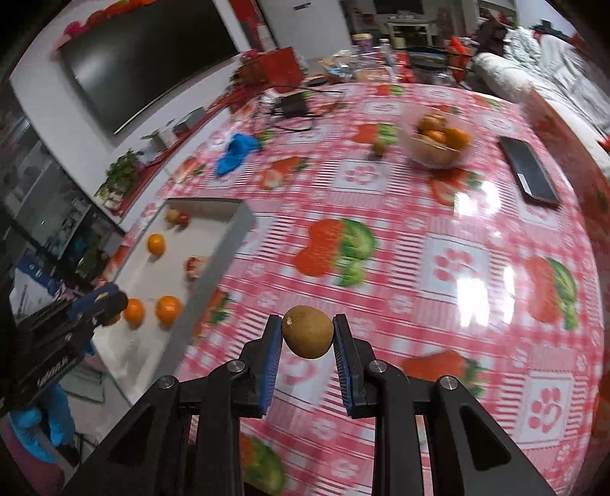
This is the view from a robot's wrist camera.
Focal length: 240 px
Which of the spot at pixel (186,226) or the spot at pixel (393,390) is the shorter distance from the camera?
The spot at pixel (393,390) is closest.
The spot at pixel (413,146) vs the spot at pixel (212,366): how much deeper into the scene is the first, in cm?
The spot at pixel (413,146) sits 4.2 cm further back.
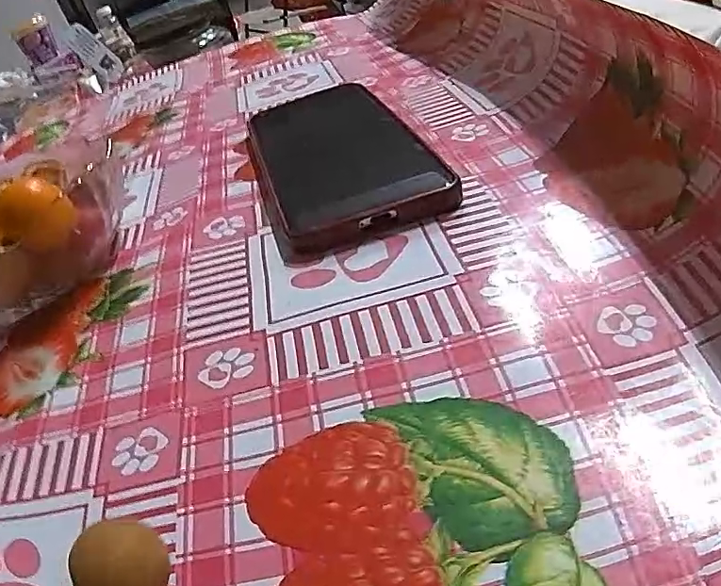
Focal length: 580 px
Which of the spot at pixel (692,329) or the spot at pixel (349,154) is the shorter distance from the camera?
The spot at pixel (692,329) is closest.
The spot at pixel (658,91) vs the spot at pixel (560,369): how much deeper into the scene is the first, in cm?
The spot at pixel (658,91) sits 4.3 cm further back.
